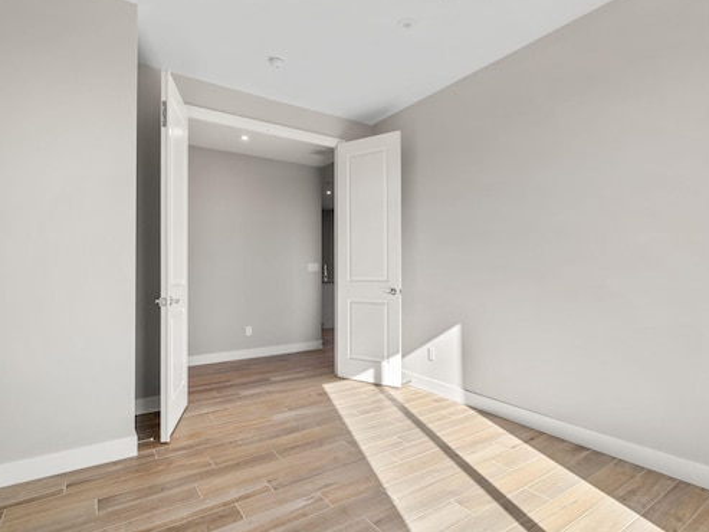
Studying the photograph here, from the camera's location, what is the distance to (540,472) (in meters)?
2.10

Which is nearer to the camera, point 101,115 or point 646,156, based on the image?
point 646,156

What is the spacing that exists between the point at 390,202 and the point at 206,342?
2.96 metres

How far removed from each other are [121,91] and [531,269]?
9.69ft

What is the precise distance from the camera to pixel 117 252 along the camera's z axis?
257cm

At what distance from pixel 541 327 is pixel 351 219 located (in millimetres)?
2189

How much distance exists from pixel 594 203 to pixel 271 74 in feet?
9.14

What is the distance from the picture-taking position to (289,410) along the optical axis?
10.6 ft

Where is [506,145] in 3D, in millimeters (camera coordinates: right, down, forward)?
(1201, -936, 2997)

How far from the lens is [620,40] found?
2.29 metres

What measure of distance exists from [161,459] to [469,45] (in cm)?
348

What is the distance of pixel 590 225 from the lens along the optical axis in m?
2.43

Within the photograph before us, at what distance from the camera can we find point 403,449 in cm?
247

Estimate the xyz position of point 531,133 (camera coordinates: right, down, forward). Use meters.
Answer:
(1.31, -0.98, 2.81)

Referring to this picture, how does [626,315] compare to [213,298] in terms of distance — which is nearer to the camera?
[626,315]

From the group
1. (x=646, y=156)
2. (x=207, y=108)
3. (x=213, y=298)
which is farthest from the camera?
(x=213, y=298)

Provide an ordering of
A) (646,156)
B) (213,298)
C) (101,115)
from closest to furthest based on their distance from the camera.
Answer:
(646,156), (101,115), (213,298)

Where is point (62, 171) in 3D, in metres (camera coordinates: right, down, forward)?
(-1.66, -0.54, 2.45)

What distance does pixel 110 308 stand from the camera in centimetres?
254

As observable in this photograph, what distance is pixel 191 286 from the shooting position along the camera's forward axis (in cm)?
503

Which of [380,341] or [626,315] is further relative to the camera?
[380,341]

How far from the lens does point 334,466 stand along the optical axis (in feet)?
7.49

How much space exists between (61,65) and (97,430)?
214 cm
